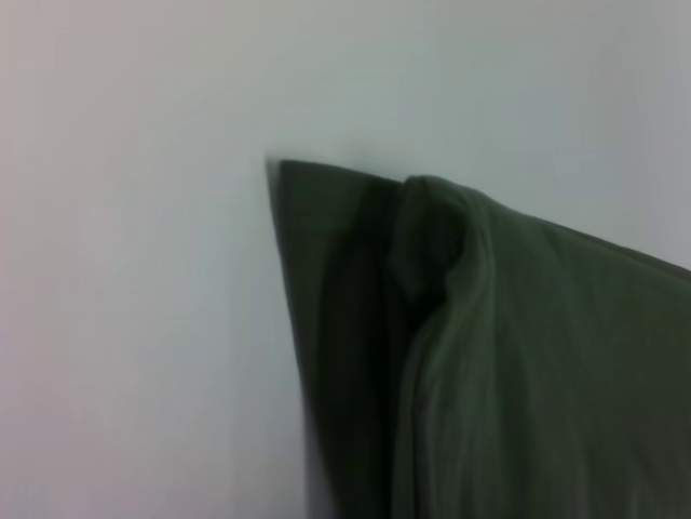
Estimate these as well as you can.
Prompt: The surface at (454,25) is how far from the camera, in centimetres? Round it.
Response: About 27 centimetres

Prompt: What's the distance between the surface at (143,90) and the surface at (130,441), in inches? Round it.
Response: About 3 inches

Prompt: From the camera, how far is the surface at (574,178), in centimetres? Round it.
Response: About 32 centimetres

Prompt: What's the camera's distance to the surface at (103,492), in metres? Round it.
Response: About 0.14 metres

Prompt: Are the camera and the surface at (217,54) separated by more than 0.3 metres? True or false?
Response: False

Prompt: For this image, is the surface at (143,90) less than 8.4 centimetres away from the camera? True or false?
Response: False

